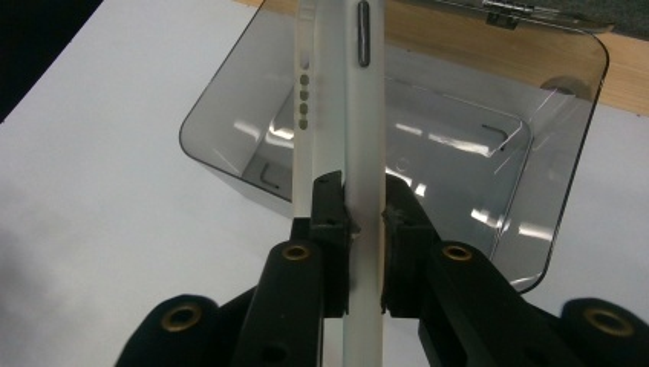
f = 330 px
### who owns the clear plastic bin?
can't tell from the photo

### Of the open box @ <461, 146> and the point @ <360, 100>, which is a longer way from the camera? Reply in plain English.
Probably the open box.

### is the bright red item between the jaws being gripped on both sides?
The item between the jaws is white, not red, and there's a jaw on each side of it.

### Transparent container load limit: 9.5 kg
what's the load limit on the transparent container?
The transparent container's load limit is 9.5 kg.

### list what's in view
black gripper jaws, thin white item, see-through plastic container, white surface, tan wood-like surface

